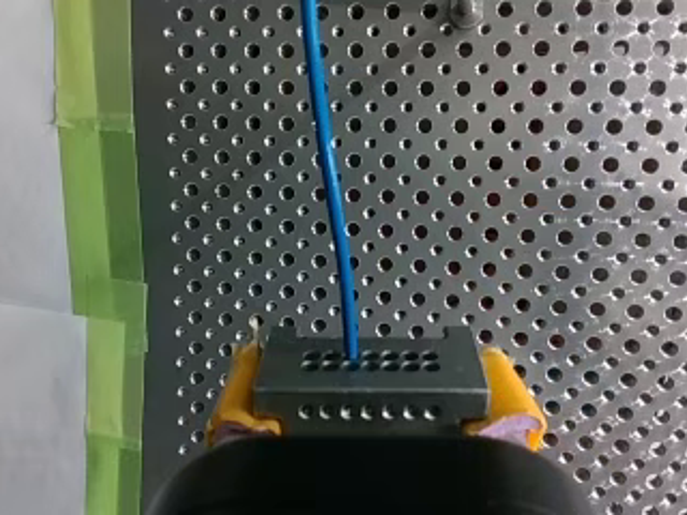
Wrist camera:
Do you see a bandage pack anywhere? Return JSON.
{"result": false}
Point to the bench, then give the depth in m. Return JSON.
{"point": [600, 215], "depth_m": 0.352}
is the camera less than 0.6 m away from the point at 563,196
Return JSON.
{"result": true}
